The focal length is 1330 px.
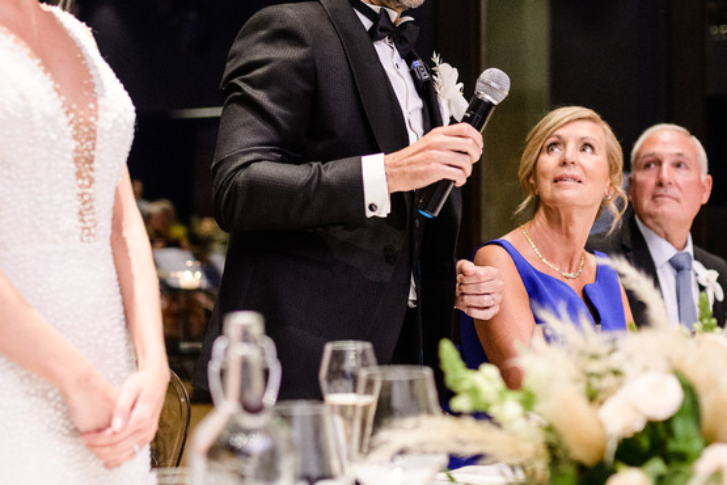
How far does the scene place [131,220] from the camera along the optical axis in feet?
6.25

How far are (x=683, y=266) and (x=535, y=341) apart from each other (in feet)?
8.15

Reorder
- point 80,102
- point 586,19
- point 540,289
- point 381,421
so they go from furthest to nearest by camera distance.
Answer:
point 586,19, point 540,289, point 80,102, point 381,421

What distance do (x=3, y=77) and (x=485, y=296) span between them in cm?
105

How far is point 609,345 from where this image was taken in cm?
106

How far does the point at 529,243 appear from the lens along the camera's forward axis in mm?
2926

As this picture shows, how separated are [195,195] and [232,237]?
504 cm

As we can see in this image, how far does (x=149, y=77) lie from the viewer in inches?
339

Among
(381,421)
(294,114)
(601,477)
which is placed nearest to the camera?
(601,477)

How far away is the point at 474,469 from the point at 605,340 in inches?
28.9

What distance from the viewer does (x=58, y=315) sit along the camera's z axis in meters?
1.72

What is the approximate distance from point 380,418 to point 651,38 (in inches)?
158

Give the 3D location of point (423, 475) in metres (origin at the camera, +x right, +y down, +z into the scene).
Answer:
(0.05, 0.20, 1.13)

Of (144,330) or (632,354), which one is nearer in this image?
(632,354)

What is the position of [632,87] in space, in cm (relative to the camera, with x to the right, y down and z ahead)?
(101, -58, 496)

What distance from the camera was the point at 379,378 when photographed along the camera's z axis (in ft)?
3.90

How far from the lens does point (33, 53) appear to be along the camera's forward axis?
176cm

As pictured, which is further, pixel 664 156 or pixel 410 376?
pixel 664 156

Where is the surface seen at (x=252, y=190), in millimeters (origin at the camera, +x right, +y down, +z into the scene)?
(-187, -87, 2224)

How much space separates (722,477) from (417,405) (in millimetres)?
311

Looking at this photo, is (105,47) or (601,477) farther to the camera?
(105,47)

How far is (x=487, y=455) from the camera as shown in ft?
3.46

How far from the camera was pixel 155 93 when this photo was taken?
27.0 ft
